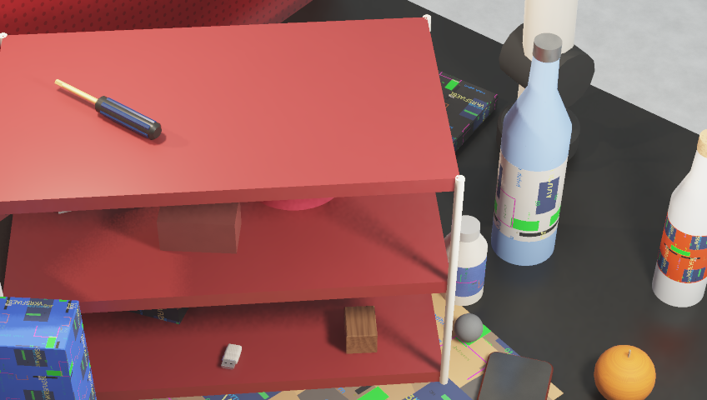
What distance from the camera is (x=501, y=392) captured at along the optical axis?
1.527 metres

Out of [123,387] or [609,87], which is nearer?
[123,387]

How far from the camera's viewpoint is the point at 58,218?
4.927 ft

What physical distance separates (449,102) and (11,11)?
0.575 metres

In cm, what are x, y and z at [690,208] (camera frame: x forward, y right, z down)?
(153.6, 36.4, 0.9)

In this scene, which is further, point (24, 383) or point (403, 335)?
point (403, 335)

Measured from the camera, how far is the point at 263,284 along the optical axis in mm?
1435

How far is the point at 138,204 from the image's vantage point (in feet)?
4.369

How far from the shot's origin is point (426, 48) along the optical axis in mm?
1489

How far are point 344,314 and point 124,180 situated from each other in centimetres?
33.4

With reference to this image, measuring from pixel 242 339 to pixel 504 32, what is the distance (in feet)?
7.059

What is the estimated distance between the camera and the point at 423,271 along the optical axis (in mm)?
1450

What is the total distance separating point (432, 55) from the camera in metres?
1.481

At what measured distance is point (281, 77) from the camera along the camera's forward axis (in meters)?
1.452

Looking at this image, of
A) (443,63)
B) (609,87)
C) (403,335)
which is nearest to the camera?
(403,335)

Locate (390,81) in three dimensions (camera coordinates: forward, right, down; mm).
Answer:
(1449, 38, -121)

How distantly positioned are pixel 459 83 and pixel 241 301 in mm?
584
